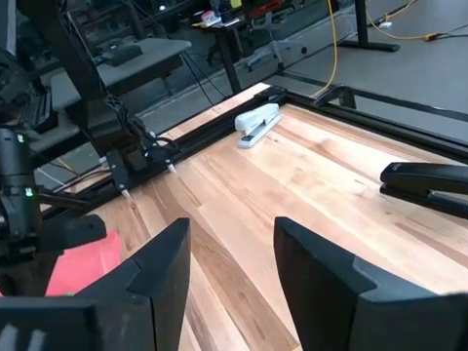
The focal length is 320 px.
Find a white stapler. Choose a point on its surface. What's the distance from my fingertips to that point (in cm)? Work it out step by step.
Where the fingertips would meet: at (235, 229), depth ≈ 10.9 cm
White stapler: at (256, 121), depth ≈ 65.1 cm
Forward = object depth − fingertip depth = 65.1 − 10.9 = 54.2 cm
Right of the fingertips ≈ 9.6 cm
Down from the fingertips ≈ -13.0 cm
Distance = √(forward² + right² + down²) = √(54.2² + 9.6² + (-13.0)²) = 56.6 cm
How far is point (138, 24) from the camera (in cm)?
143.7
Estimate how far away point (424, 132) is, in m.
0.464
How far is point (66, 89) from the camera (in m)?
1.011
